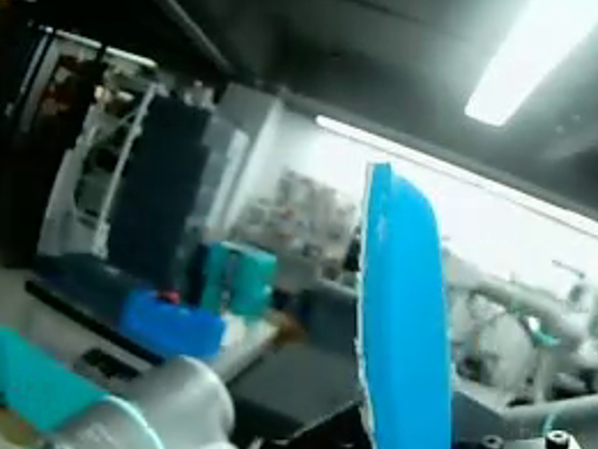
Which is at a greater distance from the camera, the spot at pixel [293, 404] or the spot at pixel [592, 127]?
The spot at pixel [592, 127]
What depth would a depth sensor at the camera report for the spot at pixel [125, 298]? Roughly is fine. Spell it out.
One hundred seventy-four centimetres
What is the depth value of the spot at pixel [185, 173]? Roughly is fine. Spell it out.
One hundred ninety-two centimetres
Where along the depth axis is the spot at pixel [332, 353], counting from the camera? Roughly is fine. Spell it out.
Two hundred twenty-two centimetres
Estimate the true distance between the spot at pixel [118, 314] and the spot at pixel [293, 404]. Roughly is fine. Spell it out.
Seventy-two centimetres
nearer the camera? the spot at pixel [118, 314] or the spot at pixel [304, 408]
The spot at pixel [304, 408]
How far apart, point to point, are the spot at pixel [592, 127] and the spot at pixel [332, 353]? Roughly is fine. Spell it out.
Two hundred sixty-seven centimetres
